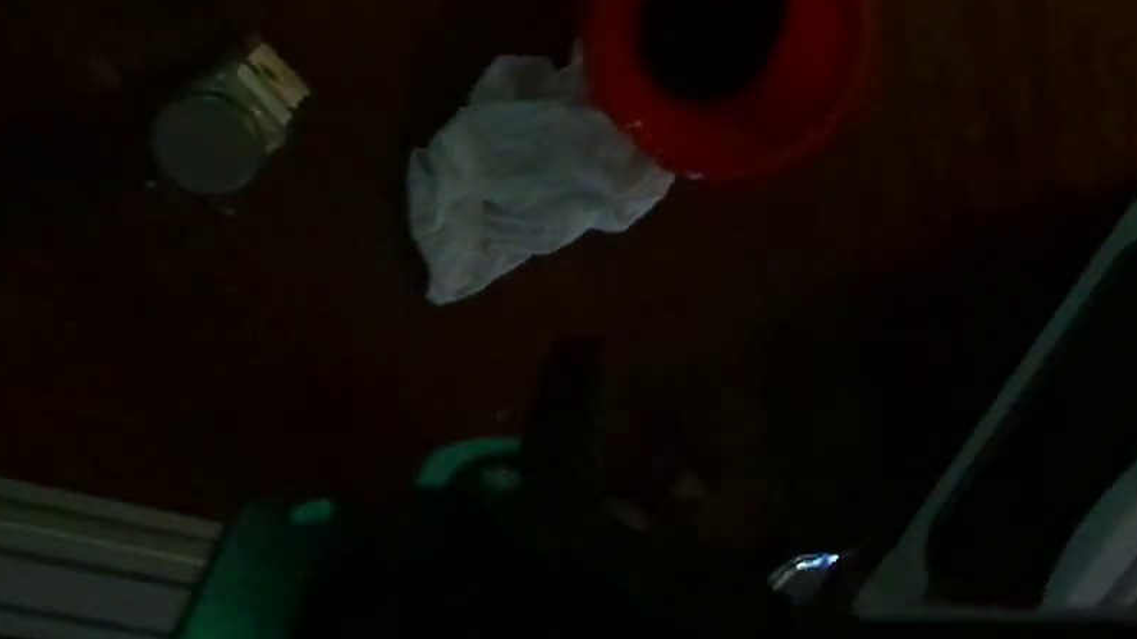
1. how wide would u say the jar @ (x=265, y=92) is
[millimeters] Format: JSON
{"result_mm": 45}
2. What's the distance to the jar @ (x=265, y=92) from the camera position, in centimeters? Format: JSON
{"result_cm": 47.5}
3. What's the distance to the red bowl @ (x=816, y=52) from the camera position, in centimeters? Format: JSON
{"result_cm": 55.0}
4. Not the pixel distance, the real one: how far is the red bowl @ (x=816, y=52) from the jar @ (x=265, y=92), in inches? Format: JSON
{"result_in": 10.6}
